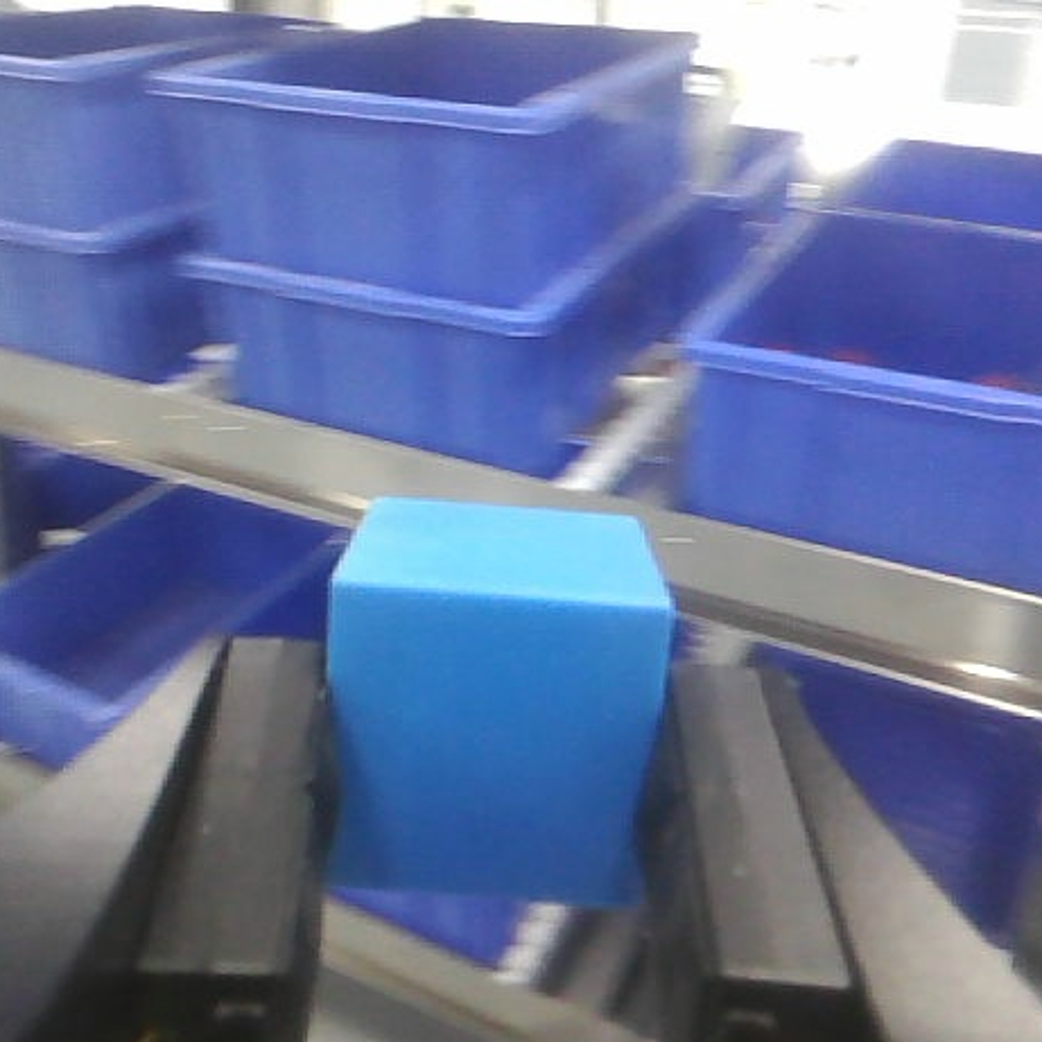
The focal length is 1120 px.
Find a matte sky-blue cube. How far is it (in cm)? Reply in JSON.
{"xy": [498, 656], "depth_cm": 10.7}
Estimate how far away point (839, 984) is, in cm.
7.5
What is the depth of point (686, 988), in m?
0.085
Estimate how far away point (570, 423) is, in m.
1.056
